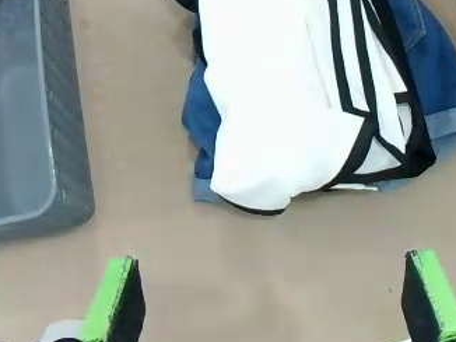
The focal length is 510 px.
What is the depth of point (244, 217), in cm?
47.0
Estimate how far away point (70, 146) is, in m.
0.429
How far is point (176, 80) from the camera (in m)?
0.515
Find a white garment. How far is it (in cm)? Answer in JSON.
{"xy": [284, 140], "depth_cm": 39.9}
